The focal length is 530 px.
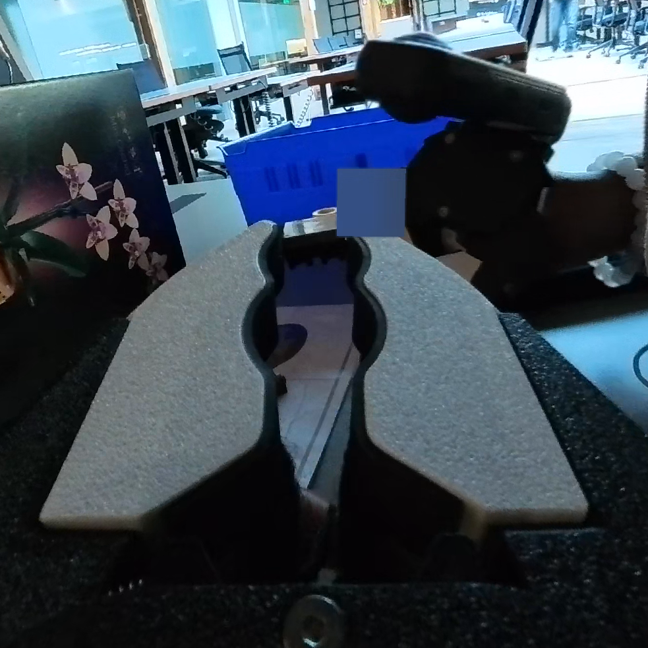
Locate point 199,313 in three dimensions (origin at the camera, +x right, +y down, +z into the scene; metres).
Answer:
(-0.023, -0.003, 0.096)

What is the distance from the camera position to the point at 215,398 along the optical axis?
3.18 inches

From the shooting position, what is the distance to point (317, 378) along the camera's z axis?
0.32m

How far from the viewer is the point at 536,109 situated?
9.37 inches

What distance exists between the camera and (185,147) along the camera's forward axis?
332.7 cm

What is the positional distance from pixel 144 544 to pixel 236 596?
1.6 cm

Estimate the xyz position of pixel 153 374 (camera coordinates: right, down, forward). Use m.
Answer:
(-0.027, 0.007, 0.084)

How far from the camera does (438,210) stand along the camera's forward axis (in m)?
0.27

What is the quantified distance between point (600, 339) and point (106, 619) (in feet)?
1.01

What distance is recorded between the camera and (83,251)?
1.123ft

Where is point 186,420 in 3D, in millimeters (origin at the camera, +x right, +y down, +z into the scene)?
(-20, 13, 77)

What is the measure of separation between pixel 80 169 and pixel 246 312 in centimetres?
29.9

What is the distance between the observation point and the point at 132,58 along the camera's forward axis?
442.2 centimetres

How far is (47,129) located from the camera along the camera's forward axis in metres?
0.31

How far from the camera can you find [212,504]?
0.229ft
